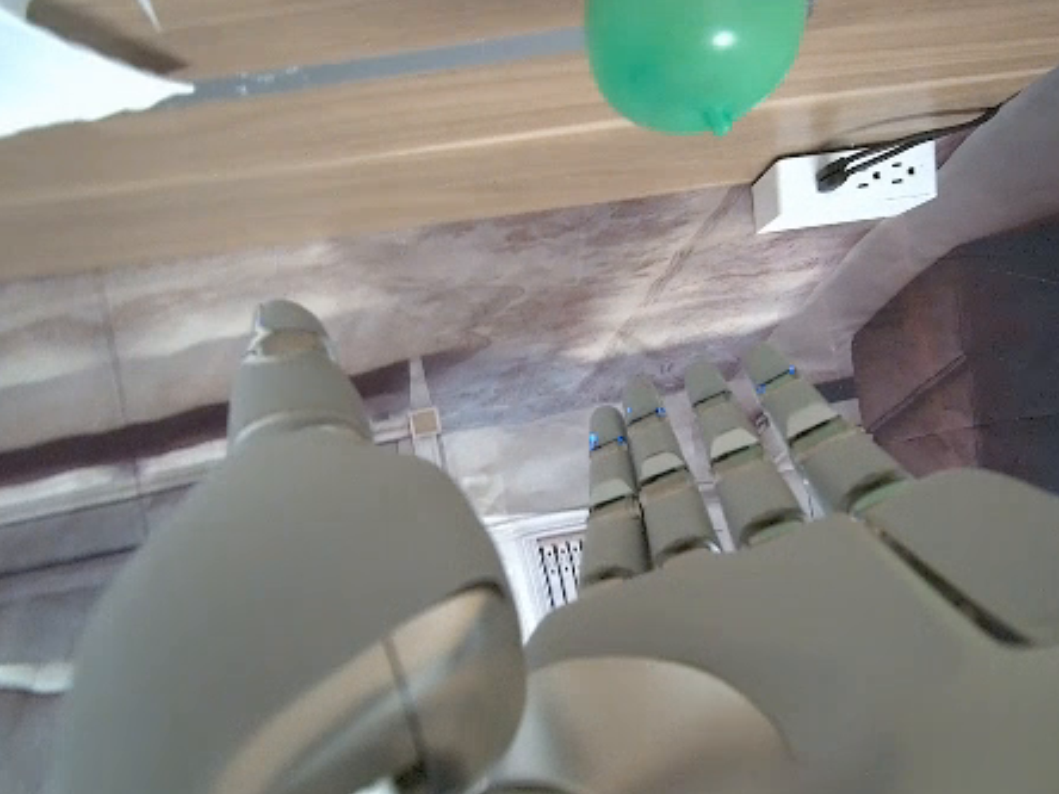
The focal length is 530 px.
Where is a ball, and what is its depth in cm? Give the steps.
Pixel: (697, 46)
Edge pixels: (590, 61), (793, 61)
Size in the image = 793 − 590 = 203 px
Physical size ≈ 6.4 cm
Distance from the camera = focal length × physical size ÷ size in the image = 530 × 6.4 ÷ 203 = 16.7 cm
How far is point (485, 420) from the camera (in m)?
0.514
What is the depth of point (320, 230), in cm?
50.1
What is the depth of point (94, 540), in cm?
54.7
